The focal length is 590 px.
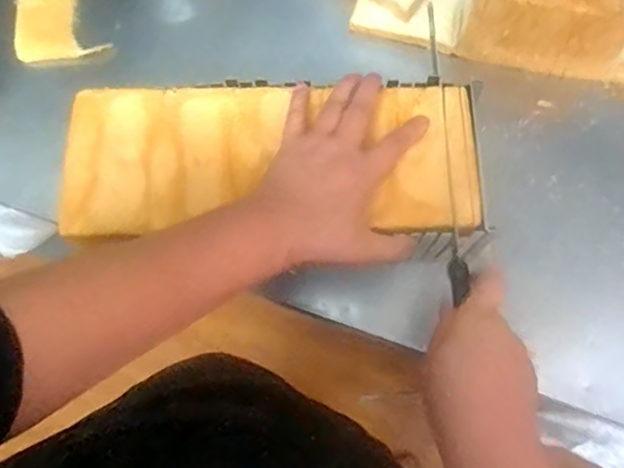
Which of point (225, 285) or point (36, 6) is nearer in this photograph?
point (225, 285)

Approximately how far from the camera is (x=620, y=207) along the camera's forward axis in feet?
1.79

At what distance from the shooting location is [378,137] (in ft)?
1.45

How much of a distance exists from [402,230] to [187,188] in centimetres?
16.8

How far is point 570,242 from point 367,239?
240 mm

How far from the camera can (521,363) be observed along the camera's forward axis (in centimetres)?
37.1

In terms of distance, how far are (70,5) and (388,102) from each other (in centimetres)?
38.3

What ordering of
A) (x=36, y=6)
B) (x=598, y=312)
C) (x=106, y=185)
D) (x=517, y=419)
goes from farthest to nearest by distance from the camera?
(x=36, y=6) → (x=598, y=312) → (x=106, y=185) → (x=517, y=419)

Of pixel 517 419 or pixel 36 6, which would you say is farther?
pixel 36 6

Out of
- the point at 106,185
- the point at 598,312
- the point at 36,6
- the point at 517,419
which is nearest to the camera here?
the point at 517,419

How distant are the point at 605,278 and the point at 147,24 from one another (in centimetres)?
52.9

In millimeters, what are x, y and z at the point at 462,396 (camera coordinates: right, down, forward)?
(92, 98, 360)

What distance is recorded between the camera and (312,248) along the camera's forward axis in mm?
407

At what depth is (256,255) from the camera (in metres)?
0.39

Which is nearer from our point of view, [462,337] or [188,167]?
[462,337]

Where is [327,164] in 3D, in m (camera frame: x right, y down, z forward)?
(0.012, -0.051, 0.423)

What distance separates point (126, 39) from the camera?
62.3 cm

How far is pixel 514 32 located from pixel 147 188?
1.186ft

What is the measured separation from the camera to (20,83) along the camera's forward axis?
2.159 feet

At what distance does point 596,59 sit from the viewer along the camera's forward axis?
54.7 centimetres

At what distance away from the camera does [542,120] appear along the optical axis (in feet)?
1.88

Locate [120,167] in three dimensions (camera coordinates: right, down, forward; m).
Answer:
(-0.143, -0.052, 0.461)
